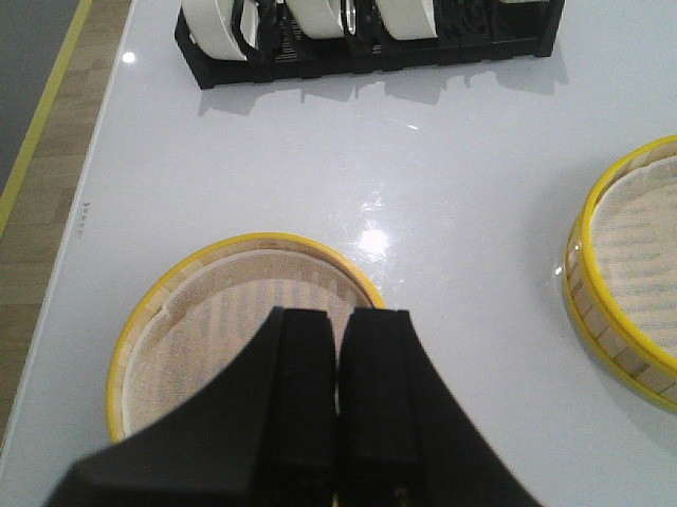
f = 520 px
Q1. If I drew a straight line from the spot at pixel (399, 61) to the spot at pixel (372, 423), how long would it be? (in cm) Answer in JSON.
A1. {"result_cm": 54.9}

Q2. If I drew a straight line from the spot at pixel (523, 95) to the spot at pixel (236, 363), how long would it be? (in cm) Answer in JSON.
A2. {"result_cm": 52.7}

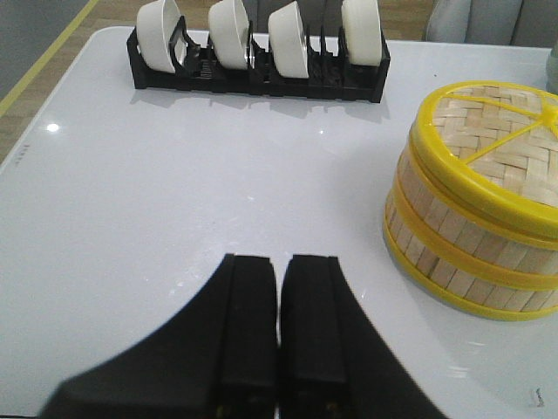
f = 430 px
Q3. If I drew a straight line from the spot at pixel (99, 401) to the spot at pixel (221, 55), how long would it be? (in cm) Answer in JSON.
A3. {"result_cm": 65.8}

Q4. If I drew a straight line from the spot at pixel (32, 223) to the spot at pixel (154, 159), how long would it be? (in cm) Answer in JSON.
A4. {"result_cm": 16.4}

